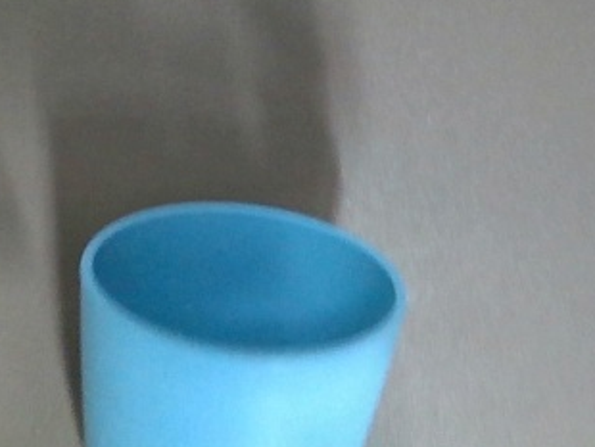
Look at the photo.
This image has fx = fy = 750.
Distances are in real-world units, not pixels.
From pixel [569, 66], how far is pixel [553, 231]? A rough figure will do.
Best guess: 0.05m.
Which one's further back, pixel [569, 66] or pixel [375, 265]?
It's pixel [569, 66].
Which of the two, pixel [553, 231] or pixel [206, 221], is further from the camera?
Pixel [553, 231] is the more distant one.
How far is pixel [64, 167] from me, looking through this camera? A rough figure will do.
Roughly 0.21m from the viewpoint.
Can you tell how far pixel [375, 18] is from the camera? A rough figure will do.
Somewhere near 0.21m.
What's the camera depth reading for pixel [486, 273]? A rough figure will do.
Looks like 0.23m.
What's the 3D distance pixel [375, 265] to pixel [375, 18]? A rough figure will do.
~0.07m
